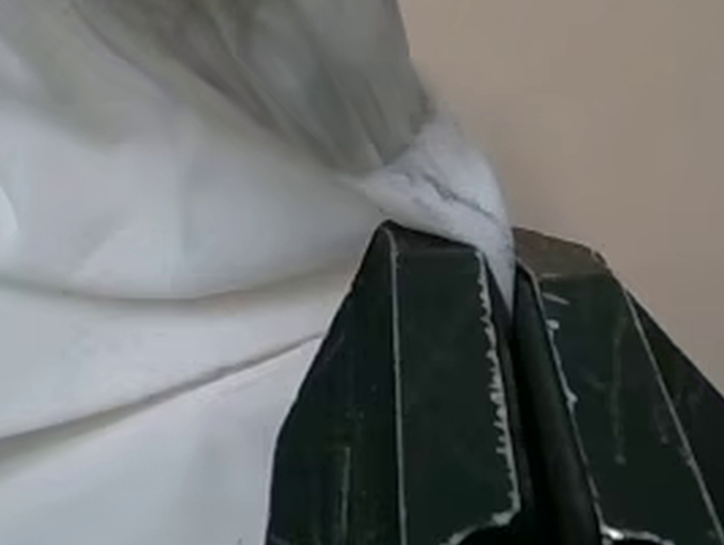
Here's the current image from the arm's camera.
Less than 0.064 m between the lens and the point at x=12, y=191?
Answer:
No
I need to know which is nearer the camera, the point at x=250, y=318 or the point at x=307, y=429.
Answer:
point at x=307, y=429
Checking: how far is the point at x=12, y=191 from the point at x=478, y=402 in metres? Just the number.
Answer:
0.10
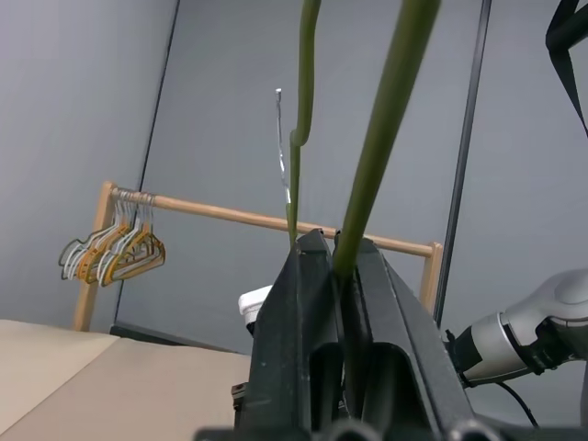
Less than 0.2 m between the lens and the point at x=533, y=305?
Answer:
No
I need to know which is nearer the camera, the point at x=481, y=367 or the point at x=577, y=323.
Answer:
point at x=577, y=323
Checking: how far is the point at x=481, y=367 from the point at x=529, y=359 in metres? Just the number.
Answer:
0.05
